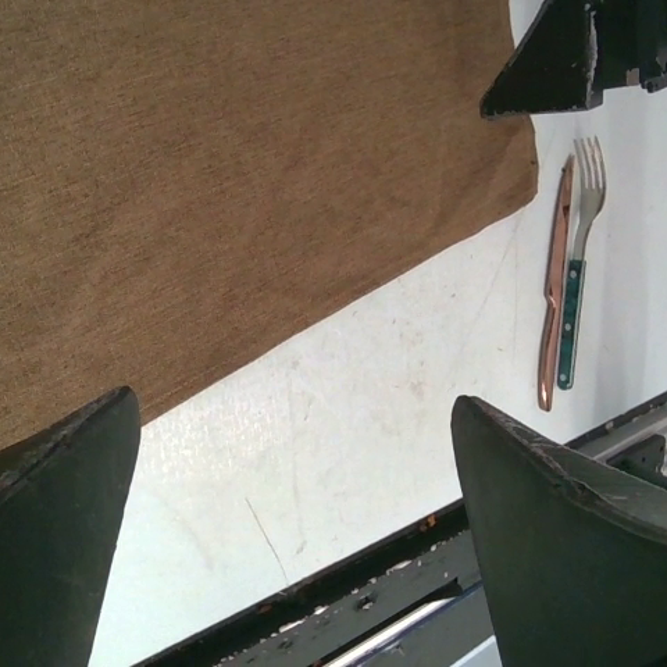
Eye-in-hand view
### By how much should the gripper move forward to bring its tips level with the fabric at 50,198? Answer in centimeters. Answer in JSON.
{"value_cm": 13.7}

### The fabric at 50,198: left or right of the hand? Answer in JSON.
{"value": "left"}

